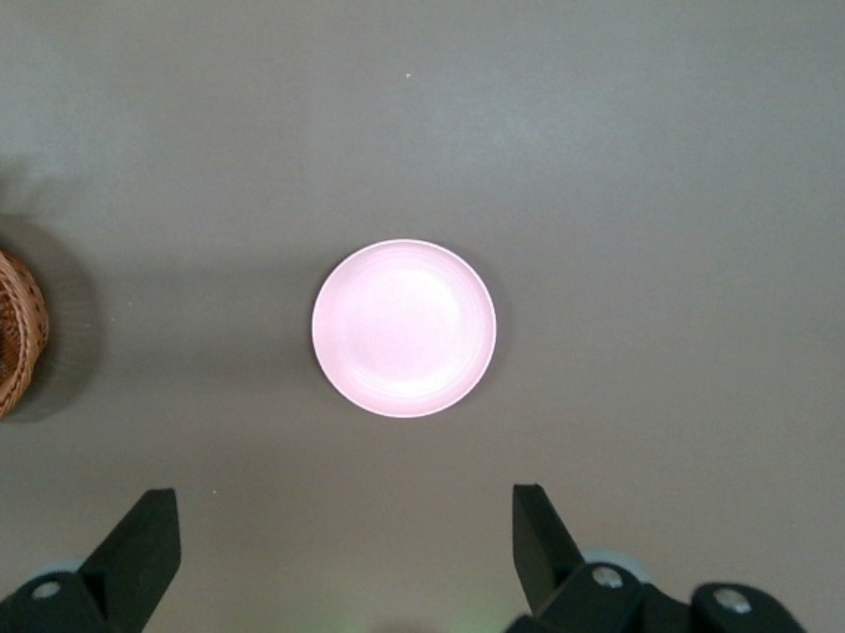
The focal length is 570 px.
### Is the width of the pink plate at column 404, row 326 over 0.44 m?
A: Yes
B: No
B

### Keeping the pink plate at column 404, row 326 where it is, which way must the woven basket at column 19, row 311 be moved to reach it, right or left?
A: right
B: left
A

